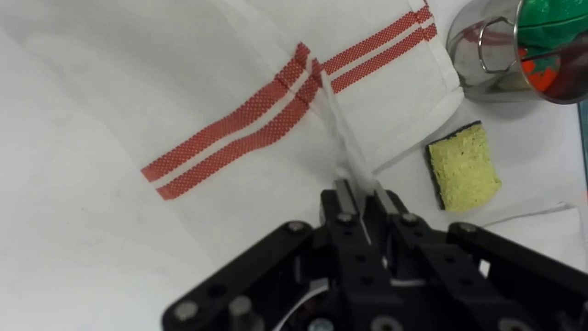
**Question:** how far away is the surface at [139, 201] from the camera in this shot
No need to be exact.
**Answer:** 24 centimeters

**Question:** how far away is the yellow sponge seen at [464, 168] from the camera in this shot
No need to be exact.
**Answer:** 28 centimeters

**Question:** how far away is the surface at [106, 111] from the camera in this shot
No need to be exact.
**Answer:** 22 centimeters

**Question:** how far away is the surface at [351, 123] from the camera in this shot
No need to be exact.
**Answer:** 27 centimeters

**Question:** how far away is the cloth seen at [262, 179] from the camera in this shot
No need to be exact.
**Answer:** 26 centimeters

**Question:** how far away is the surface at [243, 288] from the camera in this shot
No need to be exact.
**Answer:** 9 centimeters

